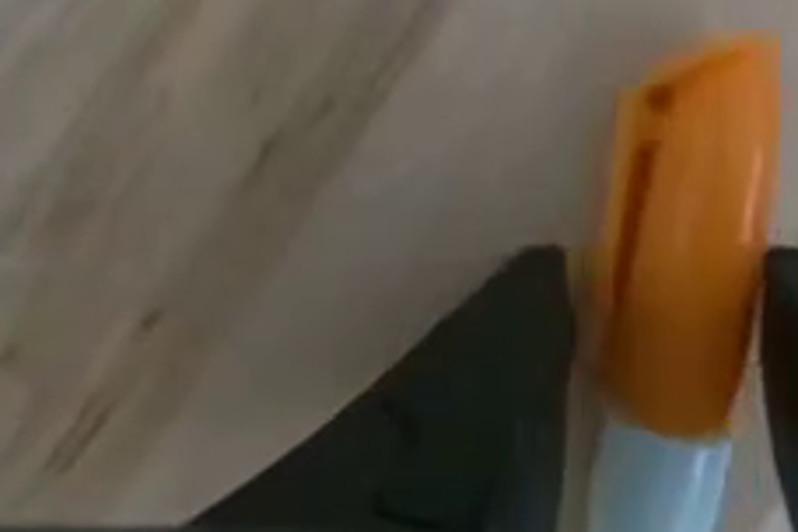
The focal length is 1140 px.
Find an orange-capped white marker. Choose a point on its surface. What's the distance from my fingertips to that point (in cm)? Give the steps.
Where the fingertips would meet: pixel (669, 308), depth ≈ 11.0 cm
Orange-capped white marker: pixel (677, 257), depth ≈ 9.5 cm
Ahead = object depth − fingertip depth = 9.5 − 11.0 = -1.5 cm
Right of the fingertips ≈ -0.1 cm
Down from the fingertips ≈ -0.7 cm
Total distance = √(ahead² + right² + down²) = √((-1.5)² + (-0.1)² + (-0.7)²) = 1.7 cm
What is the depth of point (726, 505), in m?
0.110
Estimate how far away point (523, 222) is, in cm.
10.3
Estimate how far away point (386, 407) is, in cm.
7.2
